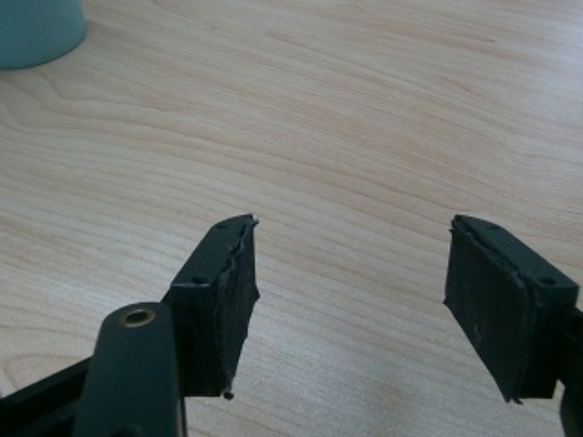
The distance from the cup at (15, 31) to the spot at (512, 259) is 10.2 in.
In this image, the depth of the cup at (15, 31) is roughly 8.5 in.
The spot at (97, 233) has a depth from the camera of 6.6 in.
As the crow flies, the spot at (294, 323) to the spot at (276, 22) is 8.1 in.
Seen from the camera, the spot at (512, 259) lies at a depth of 3.0 in.
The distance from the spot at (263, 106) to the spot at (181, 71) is 2.2 in.
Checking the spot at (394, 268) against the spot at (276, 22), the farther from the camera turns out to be the spot at (276, 22).
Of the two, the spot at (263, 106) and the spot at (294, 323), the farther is the spot at (263, 106).
